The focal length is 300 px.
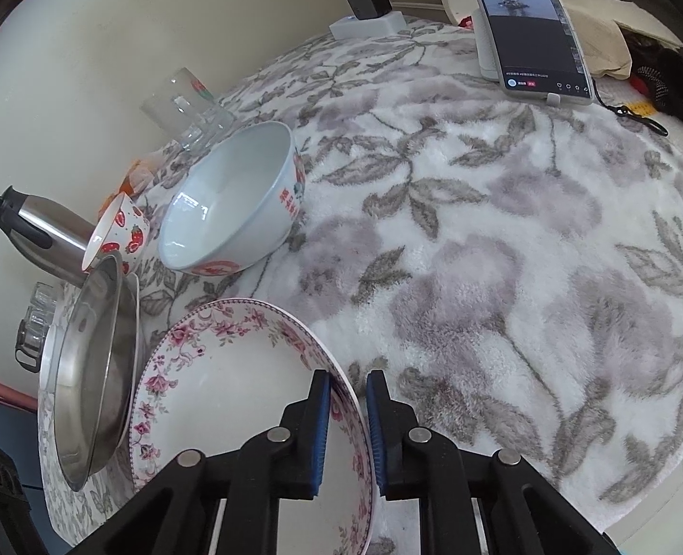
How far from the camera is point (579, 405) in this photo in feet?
0.275

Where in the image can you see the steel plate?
(90,371)

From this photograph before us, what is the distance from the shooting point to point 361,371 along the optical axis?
0.133 m

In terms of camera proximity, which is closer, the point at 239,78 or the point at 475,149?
the point at 475,149

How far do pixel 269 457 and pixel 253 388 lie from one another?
93 millimetres

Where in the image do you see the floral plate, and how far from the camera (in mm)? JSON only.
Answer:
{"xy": [243, 394], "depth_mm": 153}

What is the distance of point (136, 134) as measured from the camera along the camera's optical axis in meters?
0.459

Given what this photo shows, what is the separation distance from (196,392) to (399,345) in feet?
0.447

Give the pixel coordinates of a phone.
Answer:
(530, 30)

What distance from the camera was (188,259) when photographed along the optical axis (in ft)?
0.589

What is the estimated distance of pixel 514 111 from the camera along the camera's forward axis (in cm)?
15.6

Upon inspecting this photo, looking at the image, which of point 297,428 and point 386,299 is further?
point 386,299

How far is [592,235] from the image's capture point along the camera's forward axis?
108 mm

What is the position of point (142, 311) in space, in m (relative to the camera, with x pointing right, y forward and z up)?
(-0.199, 0.244, -0.030)

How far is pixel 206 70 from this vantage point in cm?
43.1

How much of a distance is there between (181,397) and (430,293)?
173mm

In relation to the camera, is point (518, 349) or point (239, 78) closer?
point (518, 349)

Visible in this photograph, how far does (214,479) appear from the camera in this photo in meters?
0.060

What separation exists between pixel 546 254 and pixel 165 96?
1.326 ft

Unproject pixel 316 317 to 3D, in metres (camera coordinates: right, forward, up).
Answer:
(-0.013, 0.156, -0.021)

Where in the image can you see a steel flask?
(42, 231)

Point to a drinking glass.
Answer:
(186, 106)
